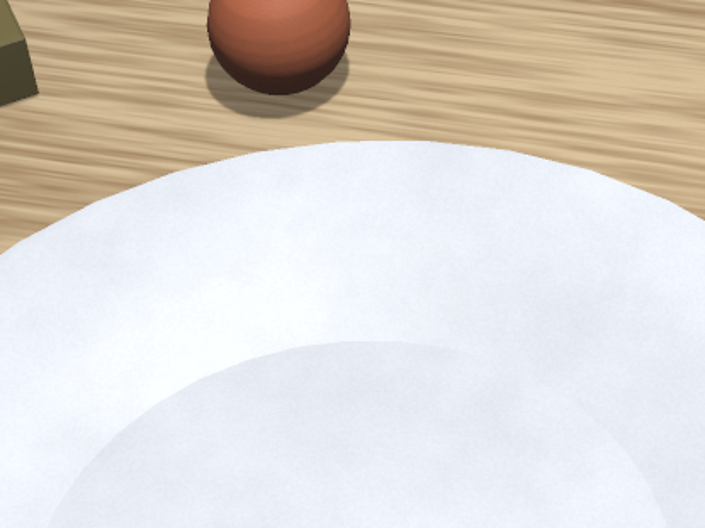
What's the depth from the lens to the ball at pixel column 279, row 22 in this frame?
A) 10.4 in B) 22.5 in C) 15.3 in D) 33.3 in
B
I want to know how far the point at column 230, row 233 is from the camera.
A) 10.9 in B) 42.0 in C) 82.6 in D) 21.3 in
D
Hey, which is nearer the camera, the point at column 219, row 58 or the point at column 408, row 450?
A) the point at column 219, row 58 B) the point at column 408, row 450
B
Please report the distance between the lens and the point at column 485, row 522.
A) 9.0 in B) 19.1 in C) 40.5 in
B
